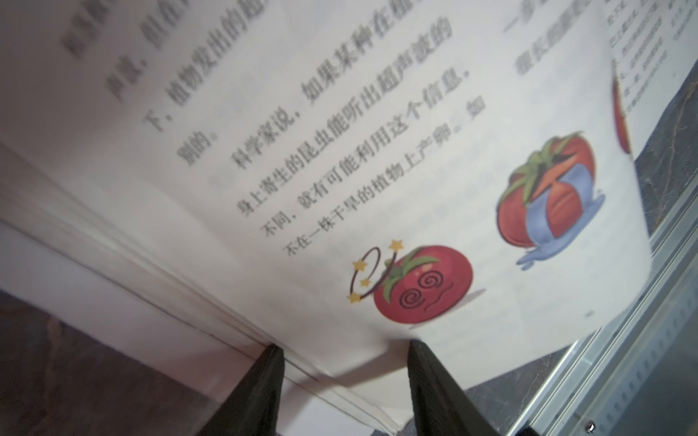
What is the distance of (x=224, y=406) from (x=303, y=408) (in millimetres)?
55

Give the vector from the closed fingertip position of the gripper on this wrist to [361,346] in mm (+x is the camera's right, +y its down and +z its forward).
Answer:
(6, 0, 5)

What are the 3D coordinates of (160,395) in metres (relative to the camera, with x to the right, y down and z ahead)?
(-0.066, 0.059, 0.086)

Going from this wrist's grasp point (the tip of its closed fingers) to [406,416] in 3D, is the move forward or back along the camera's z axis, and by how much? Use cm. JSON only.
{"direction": "forward", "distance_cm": 2.8}

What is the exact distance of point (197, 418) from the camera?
9.2 cm

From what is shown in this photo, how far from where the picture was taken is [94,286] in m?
0.073

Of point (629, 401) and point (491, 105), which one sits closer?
point (491, 105)

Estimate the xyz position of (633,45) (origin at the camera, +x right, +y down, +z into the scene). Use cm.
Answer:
(8.1, -4.5, 6.9)

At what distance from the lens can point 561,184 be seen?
71mm

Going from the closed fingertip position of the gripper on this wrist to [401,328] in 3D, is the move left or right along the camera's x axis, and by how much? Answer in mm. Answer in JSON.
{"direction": "right", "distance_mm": 21}

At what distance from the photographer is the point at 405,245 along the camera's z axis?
0.243 feet

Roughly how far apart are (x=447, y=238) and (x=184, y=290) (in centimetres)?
8.5

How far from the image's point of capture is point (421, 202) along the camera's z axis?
0.068 m

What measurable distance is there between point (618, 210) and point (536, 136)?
0.140 ft

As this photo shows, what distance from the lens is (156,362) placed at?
0.274 ft

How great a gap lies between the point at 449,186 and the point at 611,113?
0.162 ft

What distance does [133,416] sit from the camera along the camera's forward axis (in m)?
0.085

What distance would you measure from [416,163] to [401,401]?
11.2 centimetres

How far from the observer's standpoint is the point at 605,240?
0.081 metres

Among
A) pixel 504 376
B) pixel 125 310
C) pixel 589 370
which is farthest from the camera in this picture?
pixel 589 370

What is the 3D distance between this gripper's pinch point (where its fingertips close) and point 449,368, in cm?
5.0

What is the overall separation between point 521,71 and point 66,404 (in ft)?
0.522

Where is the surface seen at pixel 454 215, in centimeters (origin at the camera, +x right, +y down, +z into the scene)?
(3.1, 0.0, 7.0)

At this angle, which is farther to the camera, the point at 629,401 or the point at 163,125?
the point at 629,401

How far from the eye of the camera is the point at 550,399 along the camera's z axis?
178 millimetres

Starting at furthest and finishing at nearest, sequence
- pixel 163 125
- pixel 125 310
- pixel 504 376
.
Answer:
1. pixel 504 376
2. pixel 125 310
3. pixel 163 125
